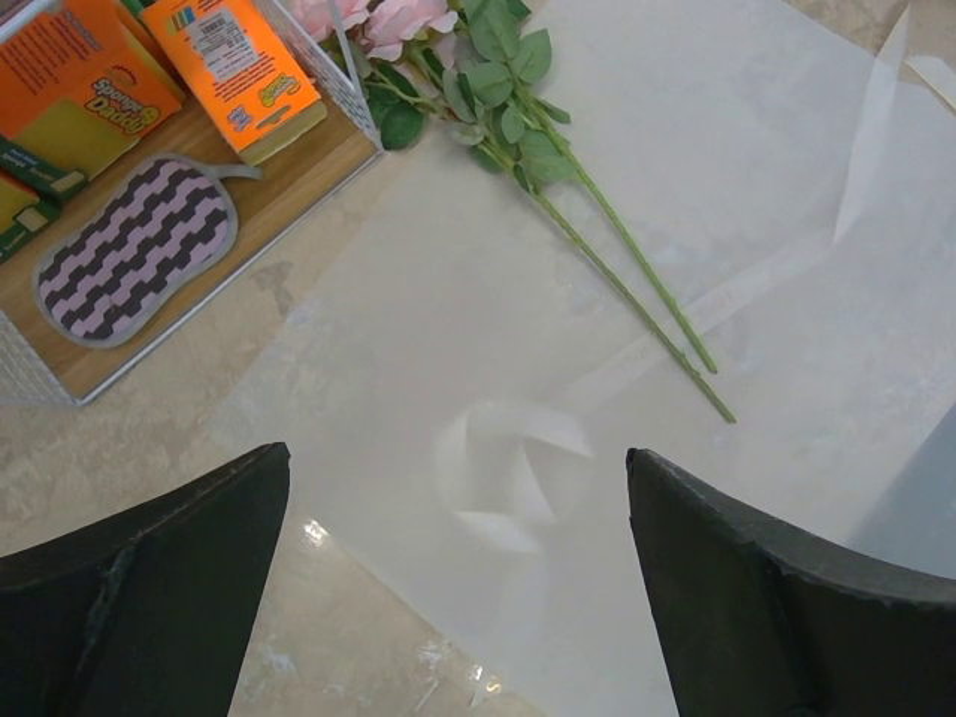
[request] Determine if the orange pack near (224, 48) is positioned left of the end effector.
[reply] yes
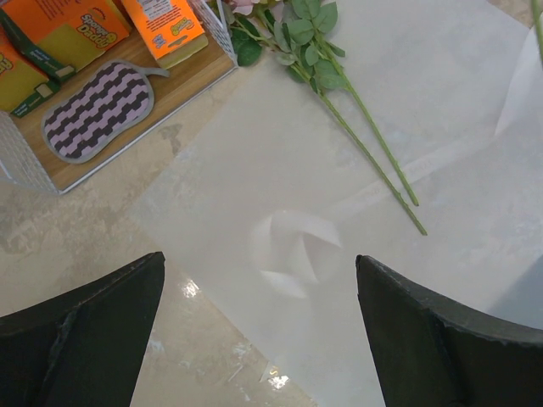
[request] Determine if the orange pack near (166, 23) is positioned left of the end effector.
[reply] yes
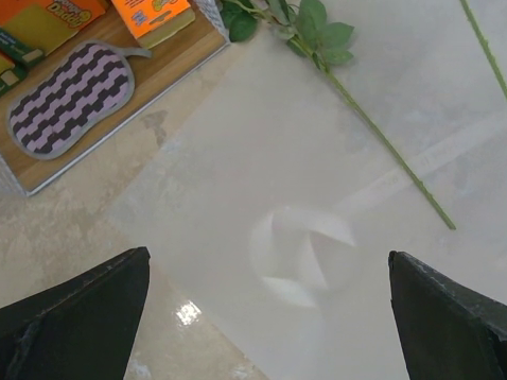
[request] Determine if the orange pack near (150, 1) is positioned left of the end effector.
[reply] yes
